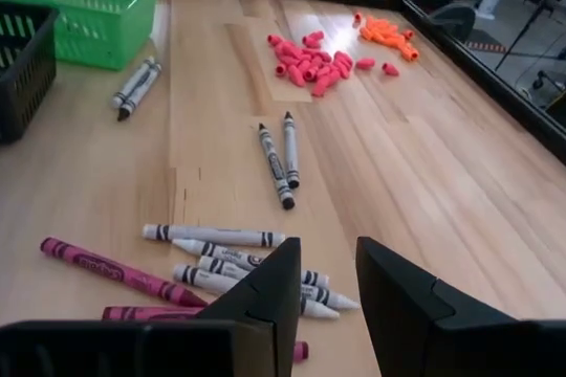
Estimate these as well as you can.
When the silvery-grey crayon at (282, 186) and the maroon crayon at (149, 284) are compared, the object farther from the robot's fingertips is the silvery-grey crayon.
Of the green tray at (103, 26) and the silvery crayon at (288, 122), the object with the smaller distance to the gripper's fingertips is the silvery crayon.
